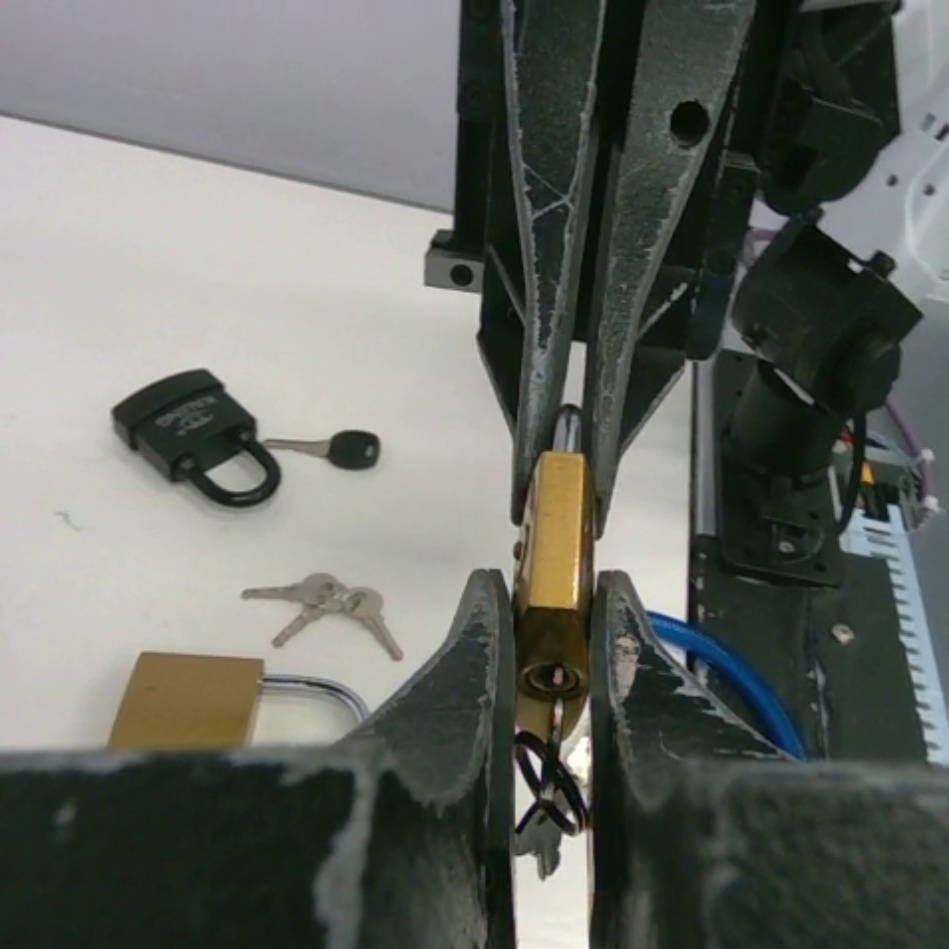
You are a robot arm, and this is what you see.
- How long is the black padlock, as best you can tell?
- 86mm
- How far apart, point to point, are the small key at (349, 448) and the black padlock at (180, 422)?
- 86mm
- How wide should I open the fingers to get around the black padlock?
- 51mm
